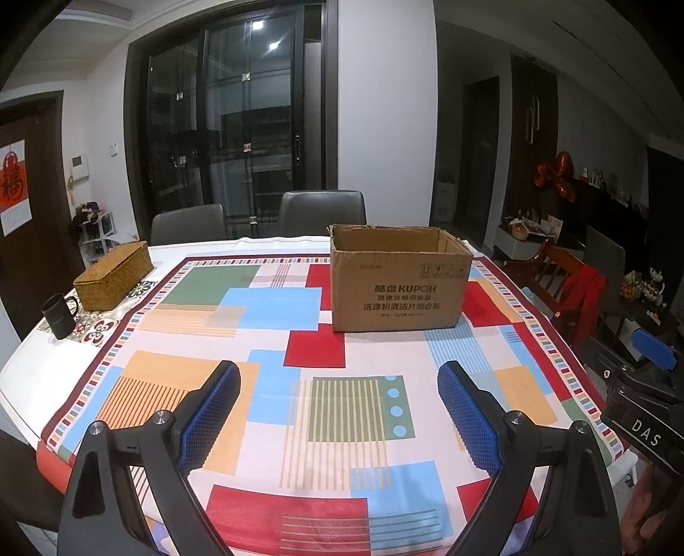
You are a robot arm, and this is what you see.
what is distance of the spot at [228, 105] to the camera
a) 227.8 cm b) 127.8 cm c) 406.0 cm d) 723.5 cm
b
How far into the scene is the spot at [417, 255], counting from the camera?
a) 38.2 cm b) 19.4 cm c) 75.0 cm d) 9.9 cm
a
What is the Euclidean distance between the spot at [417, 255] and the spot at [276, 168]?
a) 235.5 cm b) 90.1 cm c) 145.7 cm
c
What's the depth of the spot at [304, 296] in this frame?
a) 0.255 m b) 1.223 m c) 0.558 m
c
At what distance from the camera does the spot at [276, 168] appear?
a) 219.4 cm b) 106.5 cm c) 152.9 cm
c
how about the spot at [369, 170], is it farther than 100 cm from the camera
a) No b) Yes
b
